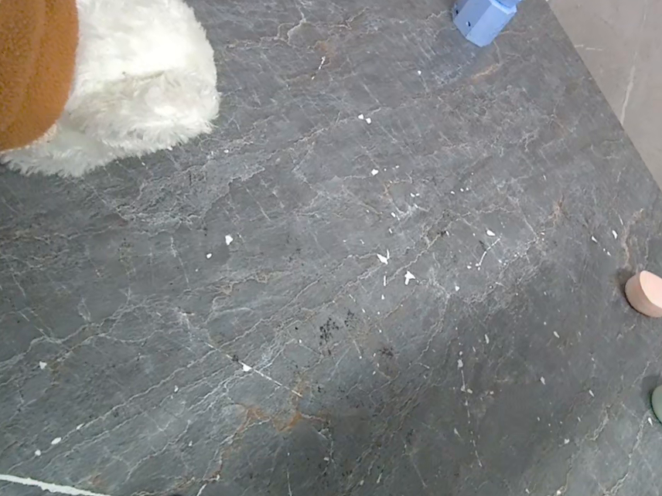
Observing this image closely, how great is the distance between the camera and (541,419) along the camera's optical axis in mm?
391

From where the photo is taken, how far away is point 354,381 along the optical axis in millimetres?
345

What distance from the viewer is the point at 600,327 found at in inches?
18.57

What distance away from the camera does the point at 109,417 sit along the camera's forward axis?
0.288 metres

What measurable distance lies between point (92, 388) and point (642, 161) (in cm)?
70.2

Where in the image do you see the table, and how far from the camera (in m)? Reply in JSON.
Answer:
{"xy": [274, 274], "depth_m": 0.357}

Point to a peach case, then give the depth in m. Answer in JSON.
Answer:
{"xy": [649, 293], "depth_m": 0.495}

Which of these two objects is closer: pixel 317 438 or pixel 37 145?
pixel 37 145

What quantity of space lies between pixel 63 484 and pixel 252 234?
0.157 meters

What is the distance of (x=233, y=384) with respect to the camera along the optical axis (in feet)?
1.037

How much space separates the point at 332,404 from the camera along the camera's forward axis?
0.333 meters

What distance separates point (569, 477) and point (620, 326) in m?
0.181

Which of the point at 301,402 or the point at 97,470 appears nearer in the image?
the point at 97,470

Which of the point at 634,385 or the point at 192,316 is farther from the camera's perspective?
the point at 634,385

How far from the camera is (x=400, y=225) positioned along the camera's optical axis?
0.421m

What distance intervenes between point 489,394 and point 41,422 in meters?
0.270

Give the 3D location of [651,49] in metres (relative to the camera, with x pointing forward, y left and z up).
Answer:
(0.690, -0.483, 0.283)

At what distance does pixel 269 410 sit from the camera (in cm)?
31.7

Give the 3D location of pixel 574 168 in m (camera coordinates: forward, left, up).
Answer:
(0.581, -0.296, 0.092)
